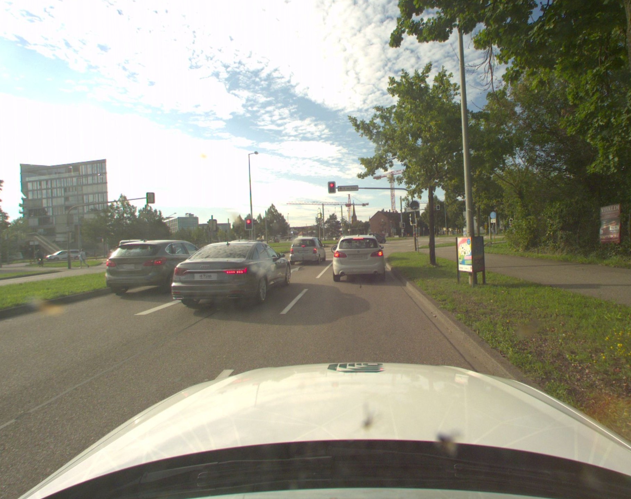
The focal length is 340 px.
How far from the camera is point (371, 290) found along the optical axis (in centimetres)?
924

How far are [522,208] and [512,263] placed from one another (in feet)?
14.2

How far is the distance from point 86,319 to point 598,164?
16.3m

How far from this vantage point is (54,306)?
9.17 metres

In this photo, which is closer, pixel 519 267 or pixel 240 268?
pixel 240 268

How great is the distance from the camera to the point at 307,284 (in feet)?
36.3

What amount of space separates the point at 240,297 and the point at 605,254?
11.1m

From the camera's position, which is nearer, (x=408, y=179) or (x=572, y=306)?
(x=572, y=306)

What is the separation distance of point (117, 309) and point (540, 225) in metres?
15.4

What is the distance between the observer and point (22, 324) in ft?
23.8

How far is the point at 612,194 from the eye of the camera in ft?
33.4

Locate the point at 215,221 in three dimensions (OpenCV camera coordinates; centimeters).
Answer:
(-784, -227, 2822)

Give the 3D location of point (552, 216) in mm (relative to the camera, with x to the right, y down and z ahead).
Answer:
(9756, -1319, 12771)

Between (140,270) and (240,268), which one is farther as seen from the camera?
(140,270)

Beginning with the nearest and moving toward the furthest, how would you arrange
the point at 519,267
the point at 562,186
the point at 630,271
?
the point at 630,271, the point at 519,267, the point at 562,186

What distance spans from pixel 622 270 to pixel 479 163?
5.46m

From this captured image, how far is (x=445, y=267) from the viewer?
12.2 m

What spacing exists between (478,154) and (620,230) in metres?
5.12

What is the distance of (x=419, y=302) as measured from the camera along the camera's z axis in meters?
7.42

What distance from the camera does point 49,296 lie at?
957cm

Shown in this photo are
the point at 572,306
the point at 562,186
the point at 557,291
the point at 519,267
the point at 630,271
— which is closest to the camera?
the point at 572,306

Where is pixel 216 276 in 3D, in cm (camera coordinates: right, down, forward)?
(-196, 53, 718)

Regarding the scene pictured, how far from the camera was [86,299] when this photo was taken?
10.1 metres
